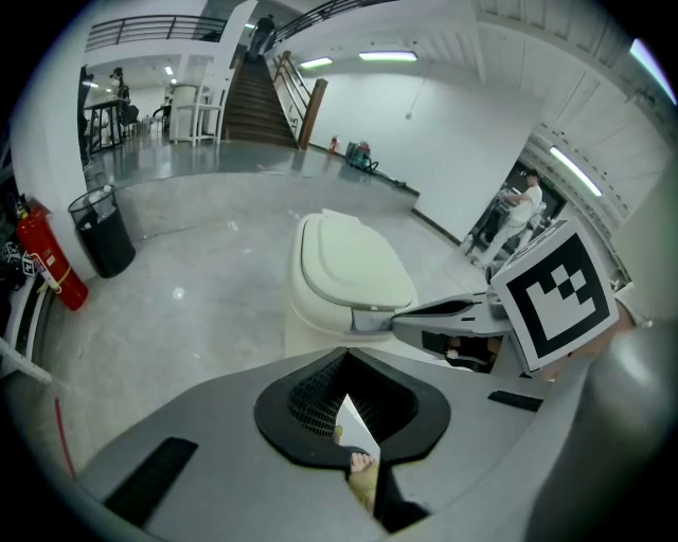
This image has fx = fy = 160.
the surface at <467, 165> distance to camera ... 1.792 metres
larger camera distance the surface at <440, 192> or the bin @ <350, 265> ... the surface at <440, 192>
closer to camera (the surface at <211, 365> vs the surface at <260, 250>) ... the surface at <211, 365>
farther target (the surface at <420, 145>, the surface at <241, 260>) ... the surface at <420, 145>
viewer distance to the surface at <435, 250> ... 1.643 metres
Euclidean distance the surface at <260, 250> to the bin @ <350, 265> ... 0.667 metres
